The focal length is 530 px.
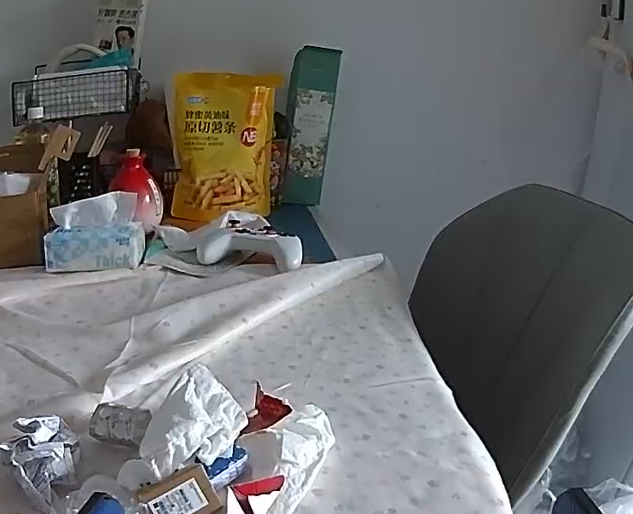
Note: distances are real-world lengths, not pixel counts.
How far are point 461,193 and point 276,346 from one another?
0.866 metres

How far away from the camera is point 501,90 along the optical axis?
1.193 metres

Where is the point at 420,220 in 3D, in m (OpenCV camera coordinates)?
(0.253, -0.094, 1.276)

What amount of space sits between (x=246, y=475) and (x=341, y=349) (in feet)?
0.729

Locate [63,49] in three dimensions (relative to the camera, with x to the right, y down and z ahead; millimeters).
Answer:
(-526, -459, 959)

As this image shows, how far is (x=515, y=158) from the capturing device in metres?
1.255

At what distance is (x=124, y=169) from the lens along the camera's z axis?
82.5 centimetres

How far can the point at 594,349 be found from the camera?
1.854 feet

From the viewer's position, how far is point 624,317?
565mm

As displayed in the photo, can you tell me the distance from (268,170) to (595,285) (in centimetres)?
62.0

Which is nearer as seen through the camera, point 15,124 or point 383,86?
point 15,124

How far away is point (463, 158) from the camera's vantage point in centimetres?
124.0

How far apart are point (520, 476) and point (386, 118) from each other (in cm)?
84.5

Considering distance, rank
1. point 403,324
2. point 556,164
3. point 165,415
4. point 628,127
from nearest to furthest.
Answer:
1. point 165,415
2. point 403,324
3. point 628,127
4. point 556,164

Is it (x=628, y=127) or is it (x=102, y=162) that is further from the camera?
(x=628, y=127)

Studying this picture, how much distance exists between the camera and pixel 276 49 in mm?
1106

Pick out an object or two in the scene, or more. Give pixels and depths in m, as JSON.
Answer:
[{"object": "small brown box", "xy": [180, 500], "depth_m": 0.282}]

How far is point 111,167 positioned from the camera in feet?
3.296
